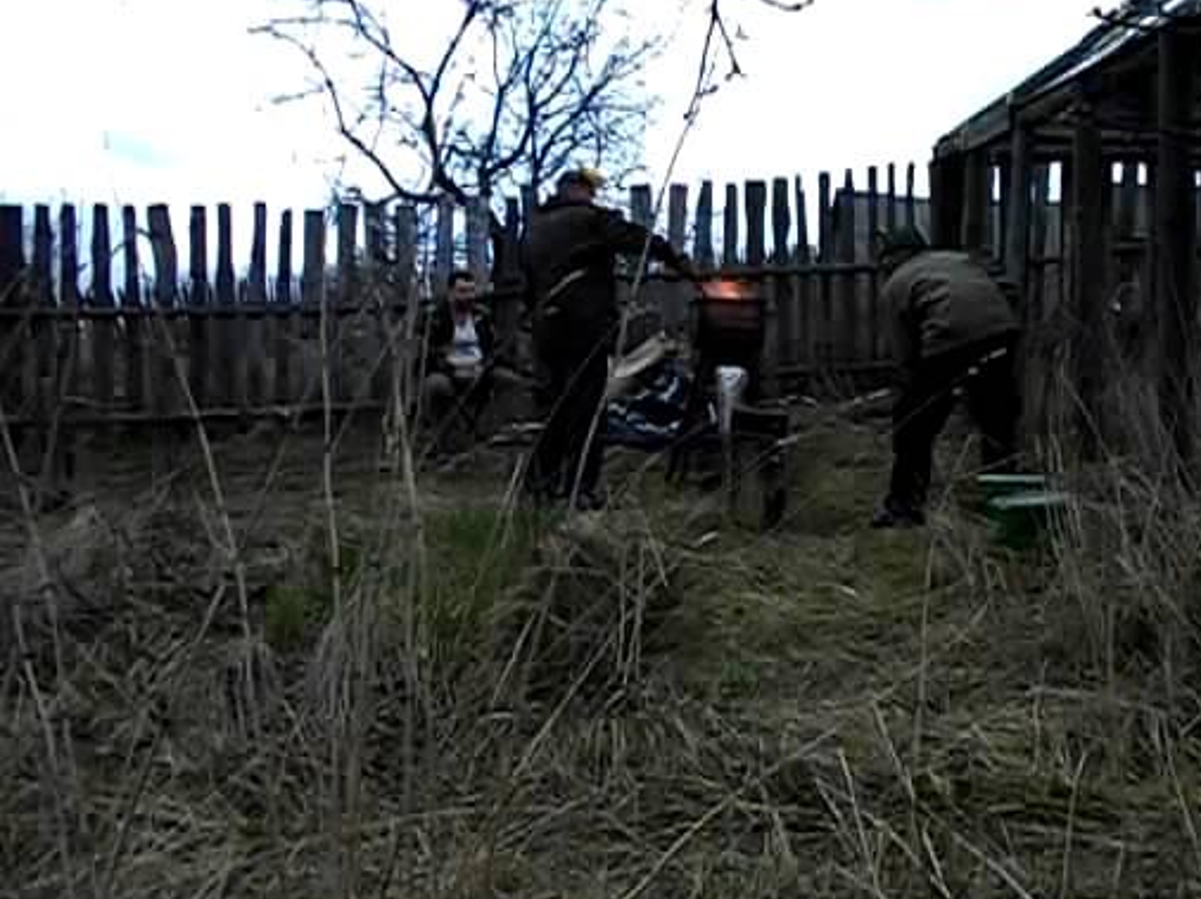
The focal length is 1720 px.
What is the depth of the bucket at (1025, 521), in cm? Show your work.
Edges: (983, 509), (1067, 509)
Real span ≈ 28.2 cm
Apparent span = 1067 − 983 = 84 px
Depth = focal length × real span ÷ apparent span = 1720 × 28.2 ÷ 84 = 577.4 cm
